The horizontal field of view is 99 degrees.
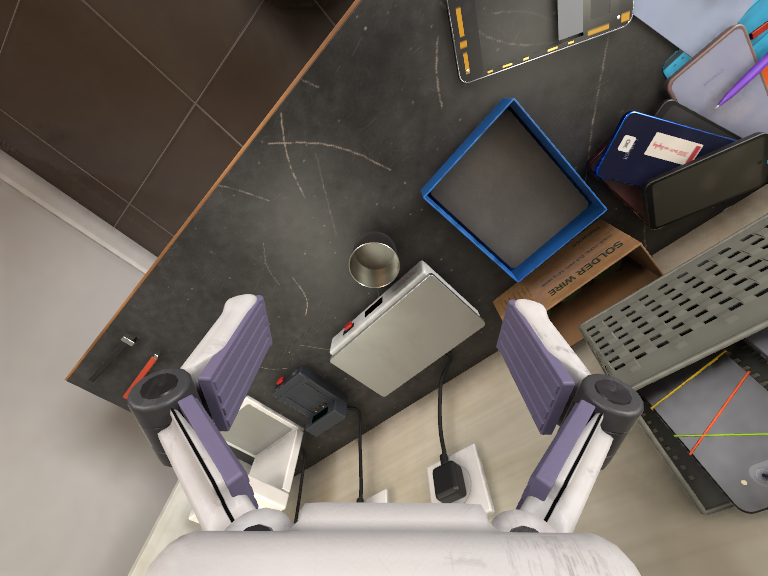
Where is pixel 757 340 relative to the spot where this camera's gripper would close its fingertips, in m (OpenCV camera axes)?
(0.293, 0.028, 0.121)

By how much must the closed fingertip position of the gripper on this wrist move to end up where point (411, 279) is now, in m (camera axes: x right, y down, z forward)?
(0.035, -0.024, 0.282)

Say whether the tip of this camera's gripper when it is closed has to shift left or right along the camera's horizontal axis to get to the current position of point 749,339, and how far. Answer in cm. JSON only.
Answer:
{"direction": "right", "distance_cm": 29.0}

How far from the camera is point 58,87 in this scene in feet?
3.222

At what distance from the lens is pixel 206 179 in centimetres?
112.2

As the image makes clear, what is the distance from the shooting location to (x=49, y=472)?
0.721 meters

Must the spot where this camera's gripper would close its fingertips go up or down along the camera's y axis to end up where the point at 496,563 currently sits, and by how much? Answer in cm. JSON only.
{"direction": "down", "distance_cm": 2.5}

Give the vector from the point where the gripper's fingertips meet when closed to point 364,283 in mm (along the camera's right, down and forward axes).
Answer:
(-25, -19, 276)

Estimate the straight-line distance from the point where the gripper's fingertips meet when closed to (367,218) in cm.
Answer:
29.4

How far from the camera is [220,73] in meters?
0.967

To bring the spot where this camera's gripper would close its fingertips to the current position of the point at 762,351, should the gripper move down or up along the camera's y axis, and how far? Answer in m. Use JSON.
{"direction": "down", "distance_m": 0.036}

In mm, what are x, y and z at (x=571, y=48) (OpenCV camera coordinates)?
(185, -237, 322)

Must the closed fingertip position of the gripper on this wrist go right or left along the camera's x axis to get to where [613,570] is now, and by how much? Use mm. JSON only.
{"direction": "right", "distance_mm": 31}

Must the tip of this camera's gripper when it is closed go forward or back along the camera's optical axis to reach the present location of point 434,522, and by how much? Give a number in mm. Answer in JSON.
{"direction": "back", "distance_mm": 82}

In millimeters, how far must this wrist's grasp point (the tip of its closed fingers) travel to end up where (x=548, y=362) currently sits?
62

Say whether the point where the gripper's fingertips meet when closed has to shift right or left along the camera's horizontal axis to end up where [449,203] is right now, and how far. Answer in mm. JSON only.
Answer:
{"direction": "right", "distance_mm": 78}

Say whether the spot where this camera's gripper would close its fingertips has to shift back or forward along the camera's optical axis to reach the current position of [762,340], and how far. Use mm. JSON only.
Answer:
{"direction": "forward", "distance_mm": 119}

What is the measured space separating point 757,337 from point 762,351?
11 millimetres
